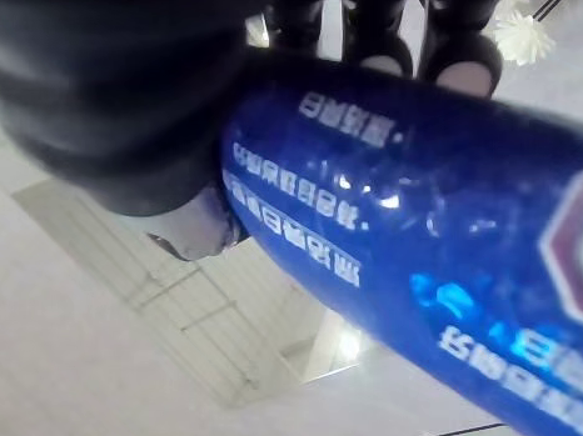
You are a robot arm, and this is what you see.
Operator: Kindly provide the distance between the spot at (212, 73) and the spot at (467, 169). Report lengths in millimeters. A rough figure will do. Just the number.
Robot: 44
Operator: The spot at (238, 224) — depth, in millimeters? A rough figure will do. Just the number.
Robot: 90
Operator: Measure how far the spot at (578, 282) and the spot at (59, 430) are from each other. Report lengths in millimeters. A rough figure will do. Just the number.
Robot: 1209
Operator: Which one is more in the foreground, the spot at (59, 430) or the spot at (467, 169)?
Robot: spot at (467, 169)
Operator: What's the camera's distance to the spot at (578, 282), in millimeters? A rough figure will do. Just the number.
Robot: 48
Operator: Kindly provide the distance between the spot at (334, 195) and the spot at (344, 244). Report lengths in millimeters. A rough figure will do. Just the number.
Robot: 8
